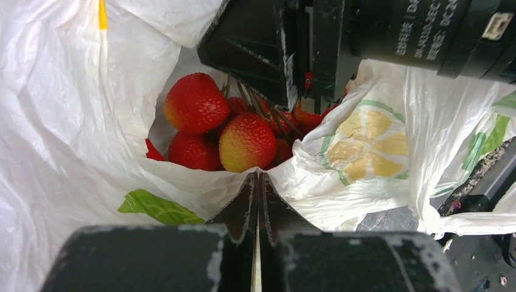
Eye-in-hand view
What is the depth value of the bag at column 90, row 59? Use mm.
139 millimetres.
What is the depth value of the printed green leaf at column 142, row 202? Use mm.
147 millimetres.
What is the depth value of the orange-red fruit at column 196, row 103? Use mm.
156 millimetres.
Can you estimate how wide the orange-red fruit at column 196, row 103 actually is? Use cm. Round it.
4 centimetres.
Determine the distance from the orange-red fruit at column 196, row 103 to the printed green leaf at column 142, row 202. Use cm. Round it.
6 centimetres.
